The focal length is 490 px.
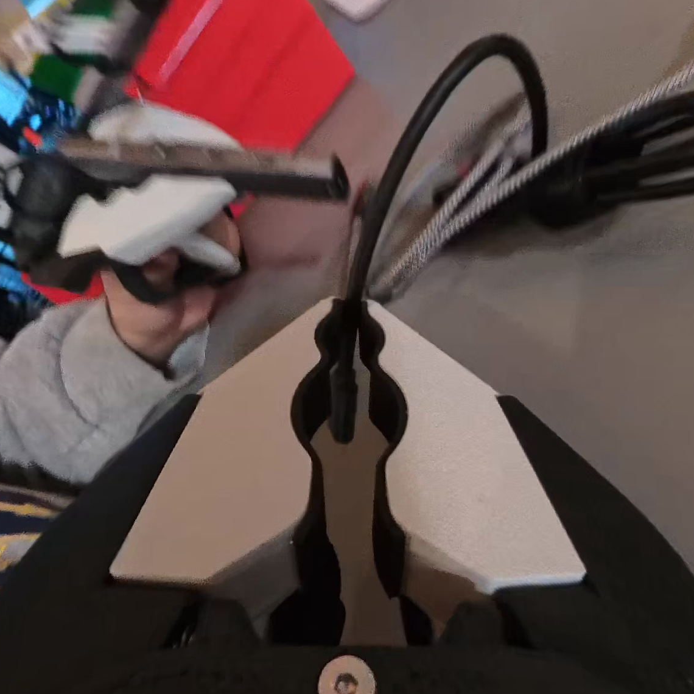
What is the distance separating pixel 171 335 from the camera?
31.4 centimetres

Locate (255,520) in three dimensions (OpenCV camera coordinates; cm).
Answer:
(-1.3, 2.6, 7.2)

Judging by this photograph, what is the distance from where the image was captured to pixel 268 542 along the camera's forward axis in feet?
0.225

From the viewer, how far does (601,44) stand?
21.9cm

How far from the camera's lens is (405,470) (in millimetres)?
80

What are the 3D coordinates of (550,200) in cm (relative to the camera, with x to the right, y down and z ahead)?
(7.1, -5.0, 16.9)

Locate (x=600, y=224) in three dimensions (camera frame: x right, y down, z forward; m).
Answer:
(0.096, -0.045, 0.183)

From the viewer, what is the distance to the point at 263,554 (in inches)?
2.65

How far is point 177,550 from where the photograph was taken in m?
0.068

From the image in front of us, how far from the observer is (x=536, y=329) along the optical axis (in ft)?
0.602

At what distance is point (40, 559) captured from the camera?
67 millimetres

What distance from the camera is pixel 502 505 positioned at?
0.242ft
